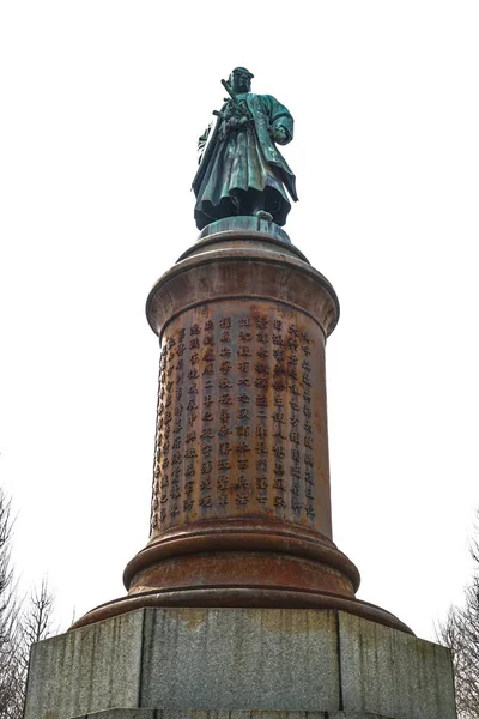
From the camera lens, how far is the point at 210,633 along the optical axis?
5.18 metres

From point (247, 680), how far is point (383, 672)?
98cm

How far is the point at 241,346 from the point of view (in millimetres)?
6859

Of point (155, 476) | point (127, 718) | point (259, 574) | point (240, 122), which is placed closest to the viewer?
point (127, 718)

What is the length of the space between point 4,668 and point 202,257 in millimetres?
16281

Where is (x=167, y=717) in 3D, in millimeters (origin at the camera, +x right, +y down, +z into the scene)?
(-414, 2044, 4664)

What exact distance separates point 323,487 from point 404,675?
5.49 feet

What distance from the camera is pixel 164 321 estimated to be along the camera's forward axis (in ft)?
24.9

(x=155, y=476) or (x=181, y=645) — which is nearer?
(x=181, y=645)

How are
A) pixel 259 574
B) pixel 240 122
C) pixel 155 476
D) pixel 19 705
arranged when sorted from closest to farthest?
pixel 259 574, pixel 155 476, pixel 240 122, pixel 19 705

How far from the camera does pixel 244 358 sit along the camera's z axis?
6805 millimetres

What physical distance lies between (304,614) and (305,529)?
3.66ft

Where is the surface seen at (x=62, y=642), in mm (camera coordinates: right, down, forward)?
(-1260, 2020, 5816)

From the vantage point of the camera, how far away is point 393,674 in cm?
549

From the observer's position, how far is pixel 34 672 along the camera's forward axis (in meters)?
5.86

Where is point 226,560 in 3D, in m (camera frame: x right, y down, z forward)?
(-0.09, 1.47, 5.99)

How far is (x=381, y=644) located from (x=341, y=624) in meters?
0.41

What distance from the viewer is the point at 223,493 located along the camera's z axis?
6309 millimetres

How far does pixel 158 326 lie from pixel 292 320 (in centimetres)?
137

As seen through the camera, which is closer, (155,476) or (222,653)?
(222,653)

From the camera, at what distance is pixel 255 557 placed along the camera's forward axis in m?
5.99

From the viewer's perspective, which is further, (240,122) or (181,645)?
(240,122)

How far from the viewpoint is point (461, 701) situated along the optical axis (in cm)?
2050
